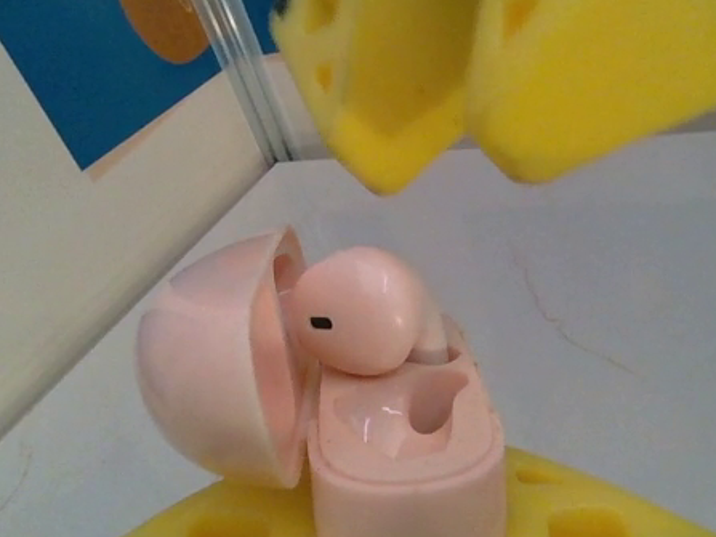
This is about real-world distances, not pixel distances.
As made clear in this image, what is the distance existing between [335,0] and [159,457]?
428mm

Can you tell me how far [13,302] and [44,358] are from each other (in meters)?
0.061

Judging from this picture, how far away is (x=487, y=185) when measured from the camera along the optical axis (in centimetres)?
63.0

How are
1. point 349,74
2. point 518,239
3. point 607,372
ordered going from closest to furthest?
point 349,74
point 607,372
point 518,239

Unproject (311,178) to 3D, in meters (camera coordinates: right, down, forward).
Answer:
(-0.056, -0.110, 0.773)

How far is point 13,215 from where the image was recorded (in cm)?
58.9

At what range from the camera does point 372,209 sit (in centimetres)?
66.5

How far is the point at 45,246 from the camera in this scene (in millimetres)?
615

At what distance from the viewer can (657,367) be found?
15.09 inches

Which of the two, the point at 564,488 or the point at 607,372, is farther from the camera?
the point at 607,372

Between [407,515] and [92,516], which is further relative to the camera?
[92,516]

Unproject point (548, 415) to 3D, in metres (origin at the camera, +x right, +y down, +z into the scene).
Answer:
(0.118, 0.091, 0.383)

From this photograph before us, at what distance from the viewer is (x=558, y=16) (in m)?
0.063

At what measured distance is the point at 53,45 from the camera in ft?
2.033

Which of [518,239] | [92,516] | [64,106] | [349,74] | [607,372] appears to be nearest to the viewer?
[349,74]

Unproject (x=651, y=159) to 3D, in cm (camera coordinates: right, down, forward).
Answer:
(27.7, -10.3, 57.1)

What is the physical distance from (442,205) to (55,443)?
0.395m

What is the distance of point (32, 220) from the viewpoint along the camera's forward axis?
605 mm

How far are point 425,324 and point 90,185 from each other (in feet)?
2.128

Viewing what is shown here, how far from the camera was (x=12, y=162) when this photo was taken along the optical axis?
0.587 m

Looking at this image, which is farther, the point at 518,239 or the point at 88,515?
the point at 518,239

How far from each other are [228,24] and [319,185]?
241 mm
